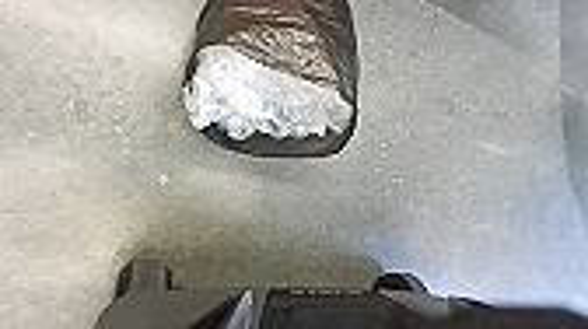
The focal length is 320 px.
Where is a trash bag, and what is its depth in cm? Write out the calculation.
Position in the image: (271, 82)
Edge pixels: (187, 78), (355, 78)
Span in the image = 355 - 187 = 168 px
True span ≈ 23.7 cm
Depth = focal length × true span / span in the image = 320 × 23.7 / 168 = 45.1 cm
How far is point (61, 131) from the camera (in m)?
0.53
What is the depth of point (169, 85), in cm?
59.7
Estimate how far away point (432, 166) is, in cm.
93.4
